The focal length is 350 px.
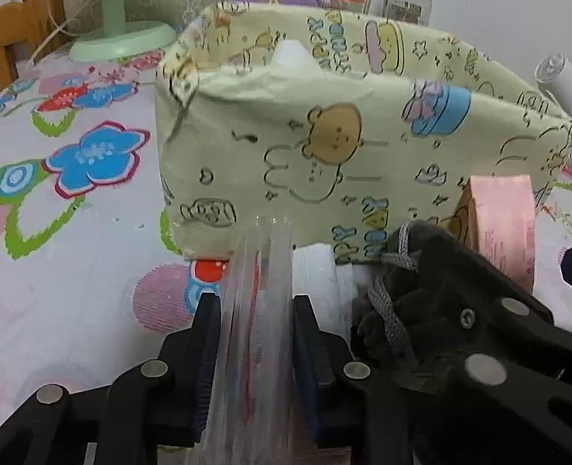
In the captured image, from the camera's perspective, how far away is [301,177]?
13.0 centimetres

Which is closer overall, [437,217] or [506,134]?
[506,134]

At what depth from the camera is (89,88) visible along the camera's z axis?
311mm

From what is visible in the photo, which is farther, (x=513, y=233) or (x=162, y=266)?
(x=162, y=266)

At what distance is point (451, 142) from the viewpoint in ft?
0.41

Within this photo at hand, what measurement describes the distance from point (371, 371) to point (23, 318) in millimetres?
158

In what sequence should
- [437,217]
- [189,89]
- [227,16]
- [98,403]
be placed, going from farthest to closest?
[227,16]
[437,217]
[189,89]
[98,403]

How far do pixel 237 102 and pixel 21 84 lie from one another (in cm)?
42.6

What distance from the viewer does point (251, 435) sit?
0.267ft

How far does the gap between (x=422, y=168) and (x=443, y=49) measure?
16.7 cm

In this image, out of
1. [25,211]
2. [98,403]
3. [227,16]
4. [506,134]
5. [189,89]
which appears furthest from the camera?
[227,16]

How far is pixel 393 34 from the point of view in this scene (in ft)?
0.72

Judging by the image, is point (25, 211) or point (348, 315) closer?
point (348, 315)

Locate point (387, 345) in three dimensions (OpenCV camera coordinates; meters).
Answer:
(0.036, 0.039, 0.113)

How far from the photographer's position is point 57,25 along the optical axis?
0.43 m

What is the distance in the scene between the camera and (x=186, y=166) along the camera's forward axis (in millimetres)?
120

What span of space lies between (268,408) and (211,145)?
0.281 ft

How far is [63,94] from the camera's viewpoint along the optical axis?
0.30 m

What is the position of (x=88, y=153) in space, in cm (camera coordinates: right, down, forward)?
(-14.8, -5.9, 22.6)

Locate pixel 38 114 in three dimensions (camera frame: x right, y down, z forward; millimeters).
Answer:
(-246, -116, 267)

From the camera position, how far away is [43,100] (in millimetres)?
291

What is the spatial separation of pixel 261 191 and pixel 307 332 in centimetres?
6.1
